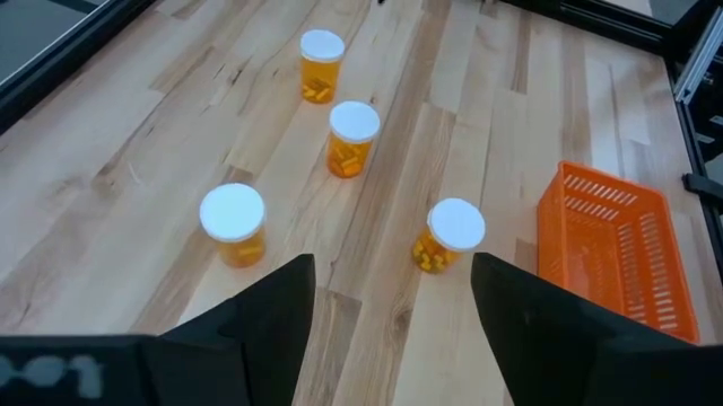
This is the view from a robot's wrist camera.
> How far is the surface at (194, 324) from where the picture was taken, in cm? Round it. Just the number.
7
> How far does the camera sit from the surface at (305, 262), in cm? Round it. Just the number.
10
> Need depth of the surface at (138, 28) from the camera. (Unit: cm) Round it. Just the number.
42
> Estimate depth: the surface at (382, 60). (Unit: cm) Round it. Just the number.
47
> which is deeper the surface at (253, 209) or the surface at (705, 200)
surface at (705, 200)
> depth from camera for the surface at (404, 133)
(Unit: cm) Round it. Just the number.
42
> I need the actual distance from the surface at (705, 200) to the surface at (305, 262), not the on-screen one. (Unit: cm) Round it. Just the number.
56
